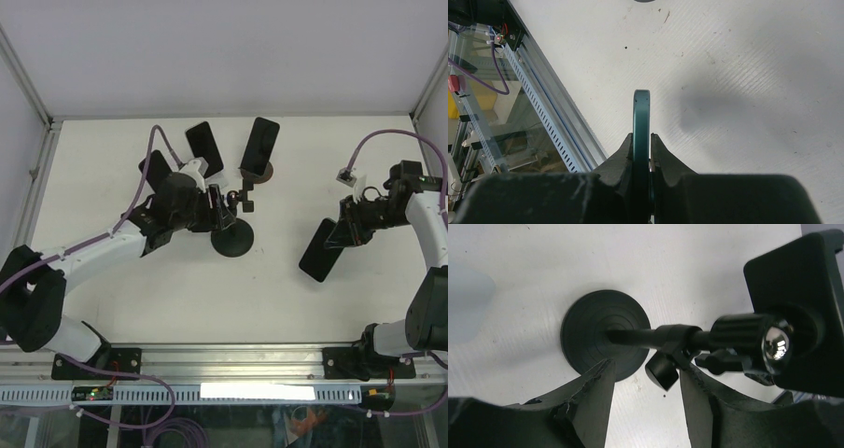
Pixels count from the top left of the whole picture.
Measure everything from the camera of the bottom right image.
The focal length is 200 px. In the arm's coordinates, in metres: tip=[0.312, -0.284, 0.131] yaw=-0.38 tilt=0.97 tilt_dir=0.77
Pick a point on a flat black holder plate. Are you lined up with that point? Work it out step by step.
Flat black holder plate: at (798, 313)
Going straight down, the gripper lands at: (646, 363)
Error right in the image ≈ 0.048 m
Error up in the image ≈ 0.033 m
Image right, in the arm's axes = (cos(yaw), sin(yaw)) = (cos(-0.38), sin(-0.38)) = (0.929, -0.371)
Image up, in the arm's axes = (-sin(yaw), cos(yaw)) = (0.371, 0.929)
Move = error right × image right + error up × image up = 0.048 × (0.929, -0.371) + 0.033 × (0.371, 0.929) = (0.057, 0.013) m
New position = tip + move = (0.312, -0.284) + (0.057, 0.013) = (0.369, -0.271) m
Length of the move = √(0.057² + 0.013²) = 0.058 m
Lined up (within 0.02 m)? 0.058 ≥ 0.02, so no
